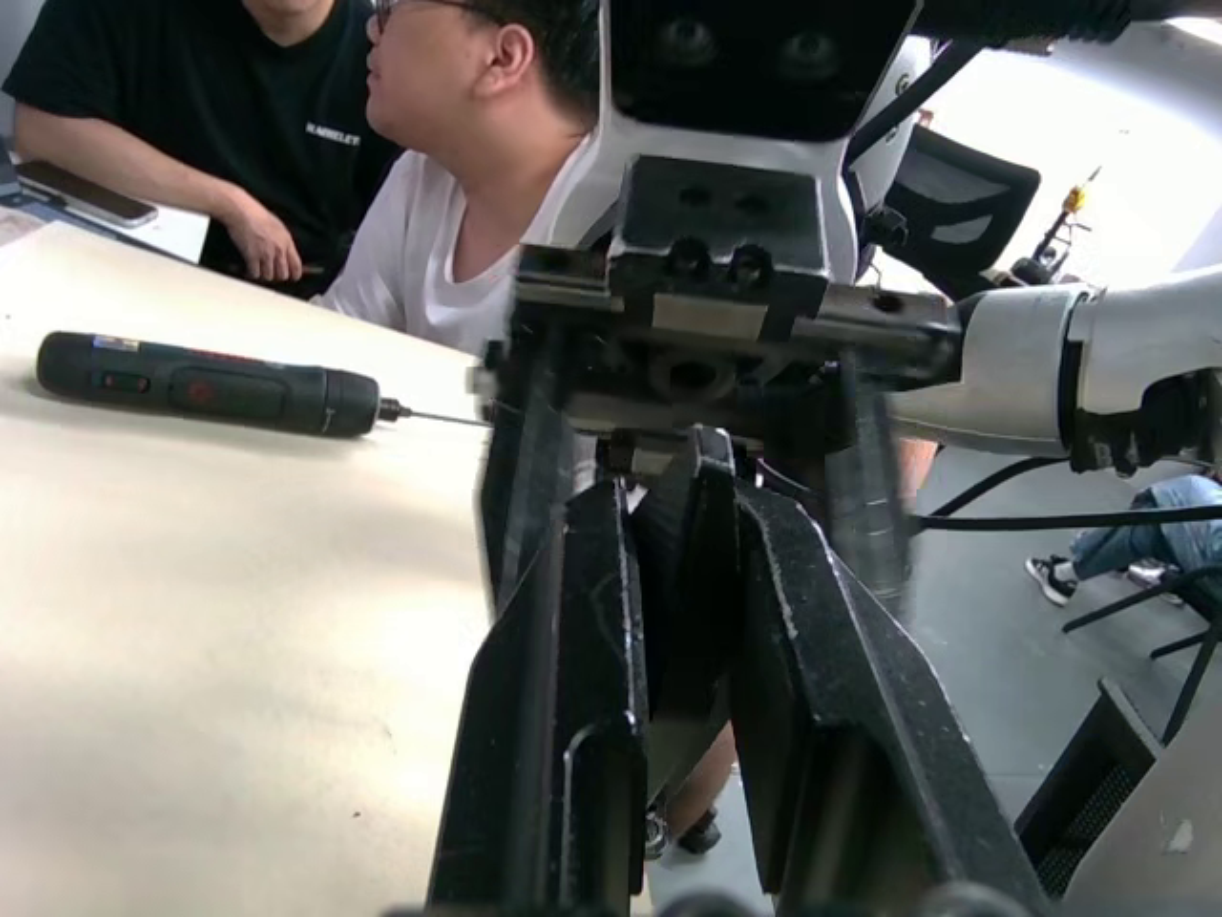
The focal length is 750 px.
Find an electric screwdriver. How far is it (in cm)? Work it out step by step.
Pixel: (191, 383)
Opposite edges: (255, 425), (265, 361)
Span in the image = sqrt((265 - 255)**2 + (425 - 361)**2) = 65 px
Actual span ~ 3.9 cm
Depth = focal length * actual span / span in the image = 750 * 3.9 / 65 = 45.0 cm
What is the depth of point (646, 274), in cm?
11.3
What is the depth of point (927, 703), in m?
0.061
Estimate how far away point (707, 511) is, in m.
0.075
